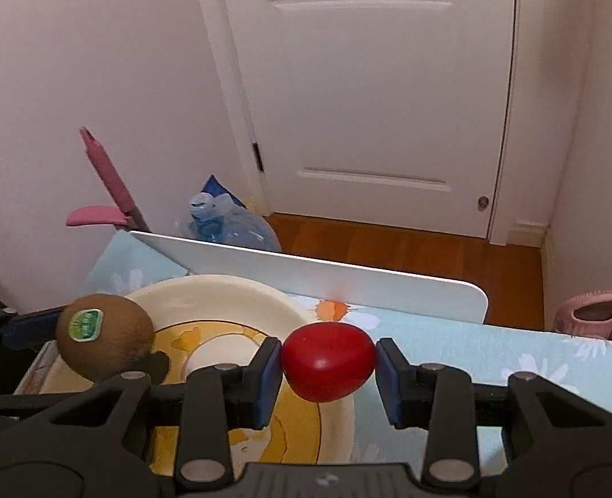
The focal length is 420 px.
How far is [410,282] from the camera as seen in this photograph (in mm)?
254

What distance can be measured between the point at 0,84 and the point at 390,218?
117.6cm

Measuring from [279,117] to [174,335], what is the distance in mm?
1059

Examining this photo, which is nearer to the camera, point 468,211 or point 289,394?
point 289,394

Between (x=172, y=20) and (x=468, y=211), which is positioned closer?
(x=172, y=20)

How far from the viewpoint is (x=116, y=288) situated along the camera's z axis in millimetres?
288

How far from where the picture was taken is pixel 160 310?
11.08 inches

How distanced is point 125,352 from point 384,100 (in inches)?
41.09

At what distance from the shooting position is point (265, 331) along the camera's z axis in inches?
10.54

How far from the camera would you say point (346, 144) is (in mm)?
1228

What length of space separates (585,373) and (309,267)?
0.193 metres

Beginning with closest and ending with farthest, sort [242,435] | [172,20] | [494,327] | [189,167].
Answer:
1. [242,435]
2. [494,327]
3. [172,20]
4. [189,167]

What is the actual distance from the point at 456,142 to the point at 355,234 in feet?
1.551

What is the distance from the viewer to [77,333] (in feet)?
0.611

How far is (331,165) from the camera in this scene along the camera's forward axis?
130.5 centimetres

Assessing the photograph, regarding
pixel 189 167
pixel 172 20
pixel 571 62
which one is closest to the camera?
pixel 571 62

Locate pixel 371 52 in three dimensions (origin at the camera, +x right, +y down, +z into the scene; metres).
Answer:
(0.164, -0.502, 0.993)

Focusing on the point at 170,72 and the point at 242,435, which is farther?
the point at 170,72

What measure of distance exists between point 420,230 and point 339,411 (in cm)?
123.7

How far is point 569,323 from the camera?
1.882ft

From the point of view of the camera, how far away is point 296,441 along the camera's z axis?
218 millimetres

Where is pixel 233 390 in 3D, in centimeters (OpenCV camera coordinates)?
(-1.8, 3.4, 9.6)

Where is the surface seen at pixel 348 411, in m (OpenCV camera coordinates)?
(0.021, 0.081, 0.199)
